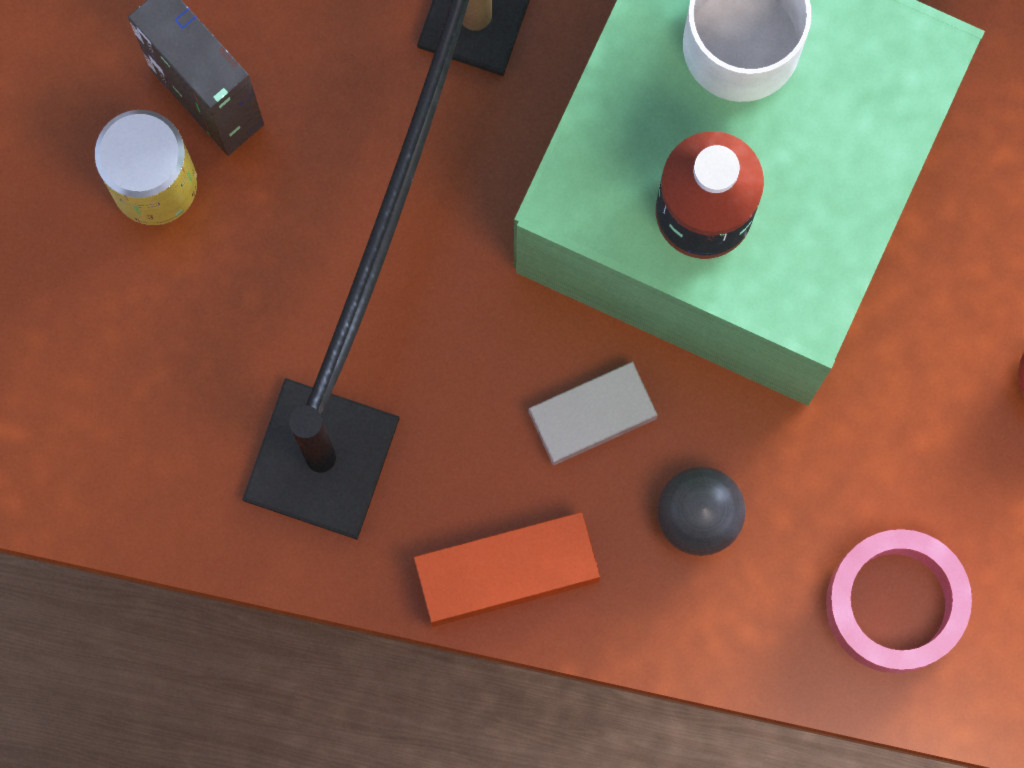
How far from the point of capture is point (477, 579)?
276.0 centimetres

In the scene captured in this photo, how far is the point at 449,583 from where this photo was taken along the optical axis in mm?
2760

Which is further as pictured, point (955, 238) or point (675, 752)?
point (675, 752)

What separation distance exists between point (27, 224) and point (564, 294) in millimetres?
415

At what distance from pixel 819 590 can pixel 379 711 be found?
884 millimetres

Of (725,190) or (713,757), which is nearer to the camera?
(725,190)

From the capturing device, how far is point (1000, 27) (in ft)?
9.40

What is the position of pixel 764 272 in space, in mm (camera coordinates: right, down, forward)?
(179, -79, 2632)

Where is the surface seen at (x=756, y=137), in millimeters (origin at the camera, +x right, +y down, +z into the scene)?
(174, -176, 2645)

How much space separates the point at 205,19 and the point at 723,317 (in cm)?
51.0

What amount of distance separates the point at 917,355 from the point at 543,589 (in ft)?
1.12

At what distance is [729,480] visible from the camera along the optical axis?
2769 mm

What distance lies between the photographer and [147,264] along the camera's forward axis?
283.9 centimetres

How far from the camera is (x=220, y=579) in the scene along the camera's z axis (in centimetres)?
280.6

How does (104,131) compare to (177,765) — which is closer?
(104,131)

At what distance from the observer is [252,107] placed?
2.77m

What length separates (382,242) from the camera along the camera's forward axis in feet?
8.87
